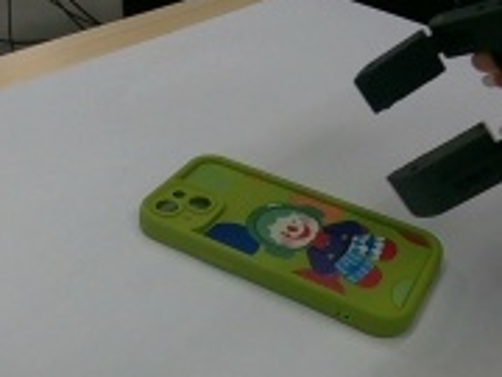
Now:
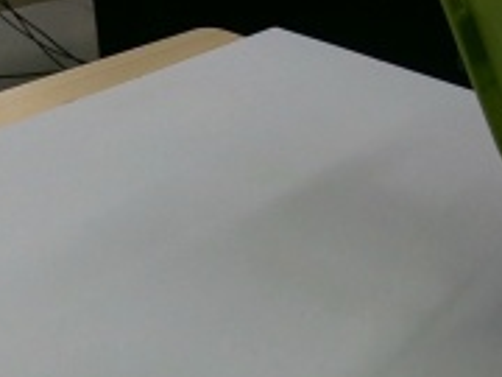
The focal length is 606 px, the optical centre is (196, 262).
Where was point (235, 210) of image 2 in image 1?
[259, 160]
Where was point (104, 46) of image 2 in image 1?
[129, 8]
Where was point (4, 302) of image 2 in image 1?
[38, 238]
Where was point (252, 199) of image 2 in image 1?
[276, 150]
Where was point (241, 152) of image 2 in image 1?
[266, 105]
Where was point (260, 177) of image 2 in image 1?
[284, 129]
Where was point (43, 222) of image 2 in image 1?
[74, 166]
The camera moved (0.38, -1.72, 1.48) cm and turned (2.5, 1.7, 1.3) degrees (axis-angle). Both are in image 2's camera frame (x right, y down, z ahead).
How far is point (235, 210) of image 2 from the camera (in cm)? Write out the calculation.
In image 1: (259, 160)
Lens distortion: small
Without the rotation = (259, 160) rotated by (-2.5, -1.7, -1.3) degrees = (239, 186)
Disparity in y = 186 - 210 = -24 px
Pixels from centre = 186 - 262 = -76 px
Depth = (focal length * move down - pixels from centre * move ahead) / disparity = (606 * (-1.72) - (-76) * 1.48) / (-24) = (-1042.32 - (-112.48)) / (-24) = -929.84 / (-24) = 38.7 cm
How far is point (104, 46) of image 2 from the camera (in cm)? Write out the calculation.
In image 1: (129, 8)
Lens distortion: small
Without the rotation = (129, 8) rotated by (-2.5, -1.7, -1.3) degrees = (107, 39)
Disparity in y = 39 - 46 = -7 px, too small to triangulate
Estimated depth: about 146.3 cm
